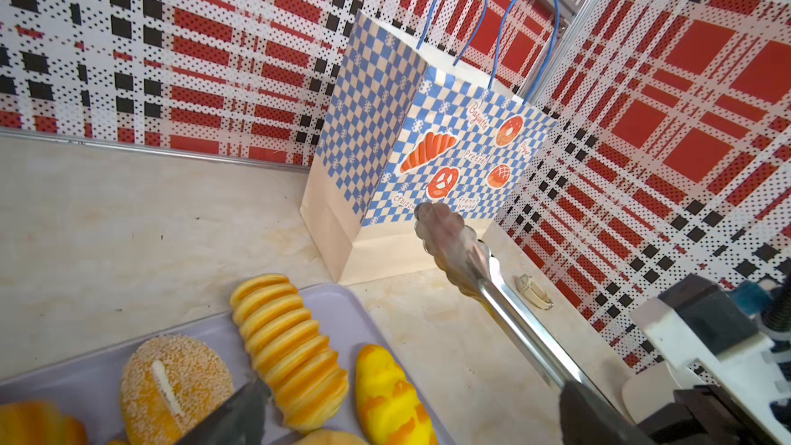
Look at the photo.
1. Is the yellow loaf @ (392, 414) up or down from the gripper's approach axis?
down
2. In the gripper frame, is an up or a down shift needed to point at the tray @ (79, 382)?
down
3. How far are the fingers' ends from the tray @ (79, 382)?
28.7cm
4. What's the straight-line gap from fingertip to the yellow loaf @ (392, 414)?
21.3cm
